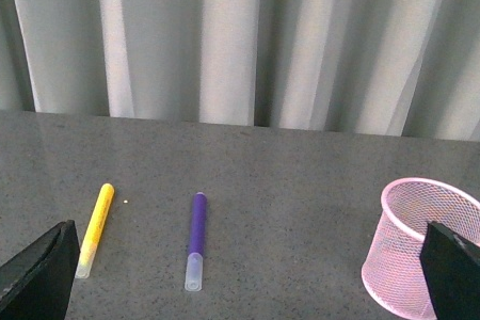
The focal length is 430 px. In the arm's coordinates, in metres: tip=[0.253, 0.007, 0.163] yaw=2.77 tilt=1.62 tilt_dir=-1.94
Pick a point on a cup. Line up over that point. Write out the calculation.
Cup: at (390, 262)
Going straight down, the gripper lands: below the image
Offset right in the image ≈ 0.156 m
Offset up in the image ≈ 0.201 m
Image right, in the arm's axes = (cos(yaw), sin(yaw)) = (cos(2.77), sin(2.77)) = (-0.932, 0.363)
Image up, in the arm's axes = (-sin(yaw), cos(yaw)) = (-0.363, -0.932)
Move = offset right × image right + offset up × image up = 0.156 × (-0.932, 0.363) + 0.201 × (-0.363, -0.932) = (-0.218, -0.131) m
Goal = tip + move = (0.253, 0.007) + (-0.218, -0.131) = (0.035, -0.124) m
Distance to move = √((-0.218)² + (-0.131)²) = 0.254 m
Lined up before moving (within 0.02 m)? 0.254 ≥ 0.02, so no
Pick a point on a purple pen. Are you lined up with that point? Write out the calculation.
Purple pen: at (194, 240)
Going straight down, the gripper lands: below the image
Offset right in the image ≈ -0.016 m
Offset up in the image ≈ 0.271 m
Image right, in the arm's axes = (cos(yaw), sin(yaw)) = (cos(2.77), sin(2.77)) = (-0.932, 0.363)
Image up, in the arm's axes = (-sin(yaw), cos(yaw)) = (-0.363, -0.932)
Move = offset right × image right + offset up × image up = -0.016 × (-0.932, 0.363) + 0.271 × (-0.363, -0.932) = (-0.083, -0.258) m
Goal = tip + move = (0.253, 0.007) + (-0.083, -0.258) = (0.170, -0.251) m
Distance to move = √((-0.083)² + (-0.258)²) = 0.271 m
Lined up (within 0.02 m)? 0.271 ≥ 0.02, so no
